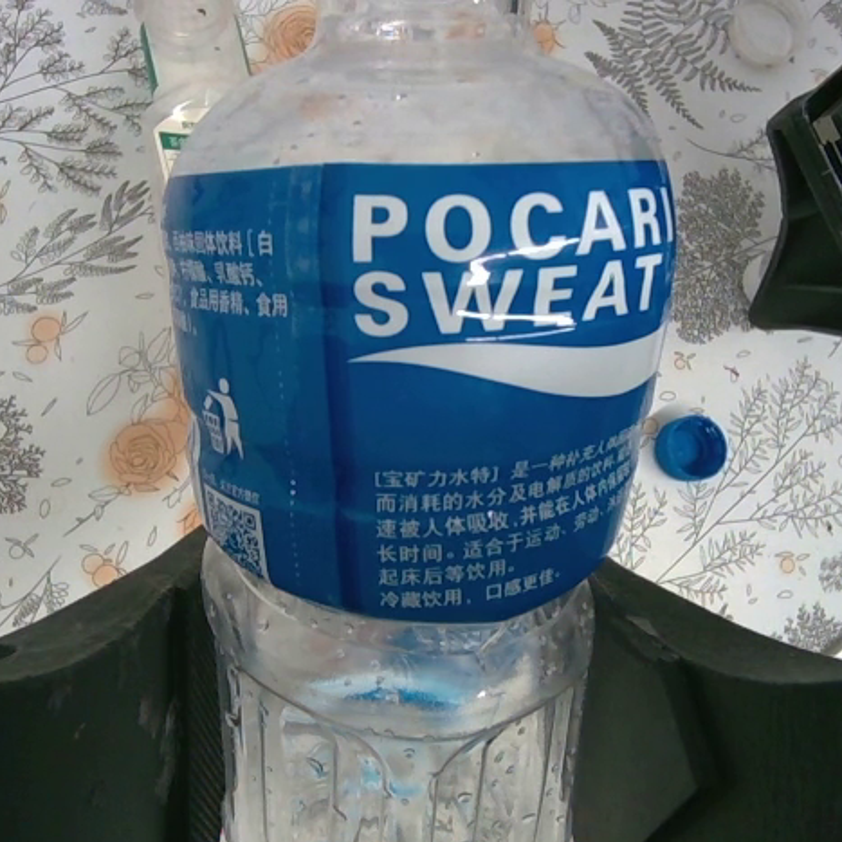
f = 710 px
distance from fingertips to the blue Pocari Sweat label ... 8.8 centimeters.
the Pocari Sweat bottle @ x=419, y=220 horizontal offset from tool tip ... 0.2 centimeters to the right.
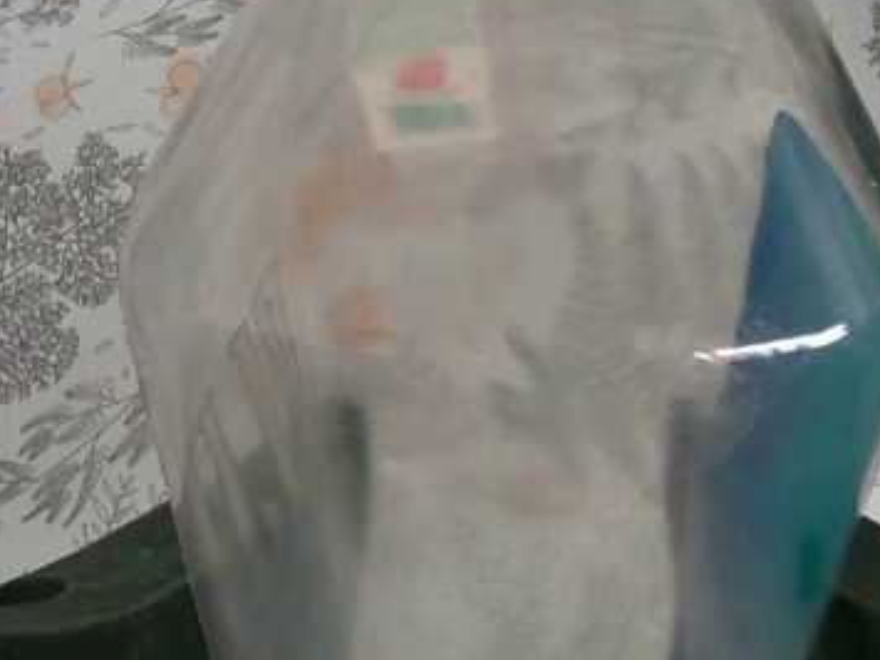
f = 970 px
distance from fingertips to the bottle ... 9.3 centimeters.
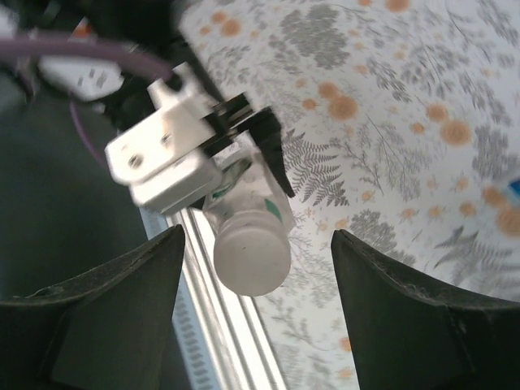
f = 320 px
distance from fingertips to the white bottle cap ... 1.1 centimeters.
